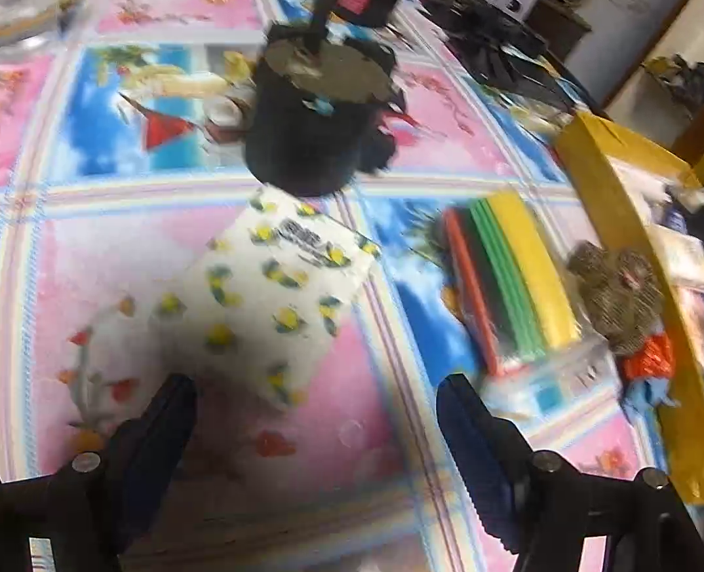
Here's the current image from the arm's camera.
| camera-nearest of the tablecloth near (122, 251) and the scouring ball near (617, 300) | The tablecloth. |
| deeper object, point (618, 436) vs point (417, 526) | Point (618, 436). |
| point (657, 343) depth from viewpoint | 18.8 cm. |
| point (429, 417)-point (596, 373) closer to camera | Point (429, 417). |
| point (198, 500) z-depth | 11.2 cm. |
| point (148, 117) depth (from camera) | 18.0 cm. |
